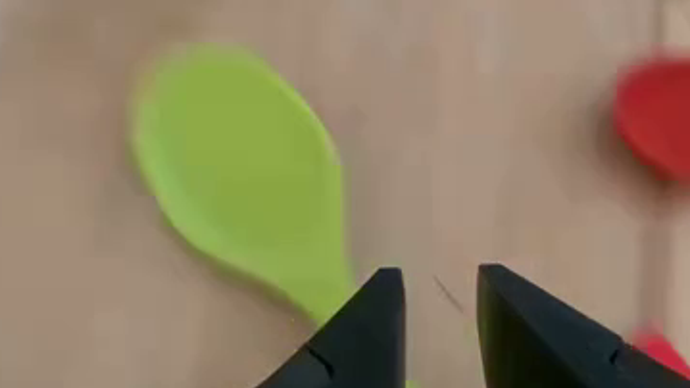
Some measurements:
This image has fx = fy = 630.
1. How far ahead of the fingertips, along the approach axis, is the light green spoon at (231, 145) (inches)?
roughly 2.2 inches
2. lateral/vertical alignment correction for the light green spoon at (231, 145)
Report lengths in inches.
1.9 inches left / 0.4 inches up
